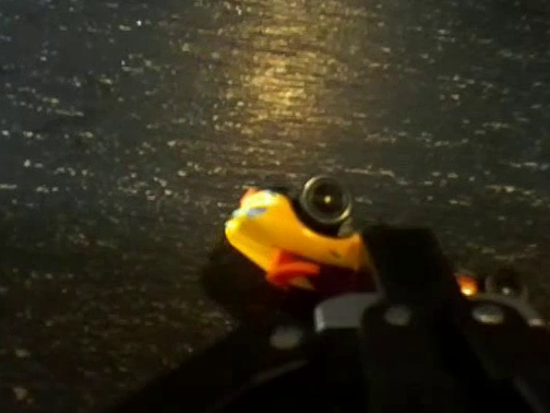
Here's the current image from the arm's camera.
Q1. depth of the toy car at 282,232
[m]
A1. 0.193 m

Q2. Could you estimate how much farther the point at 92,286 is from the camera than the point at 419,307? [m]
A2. 0.055 m

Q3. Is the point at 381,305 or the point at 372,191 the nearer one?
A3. the point at 381,305

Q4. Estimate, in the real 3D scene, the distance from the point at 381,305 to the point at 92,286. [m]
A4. 0.083 m

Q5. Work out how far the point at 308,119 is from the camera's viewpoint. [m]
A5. 0.211 m

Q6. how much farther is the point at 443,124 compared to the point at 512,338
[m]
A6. 0.096 m

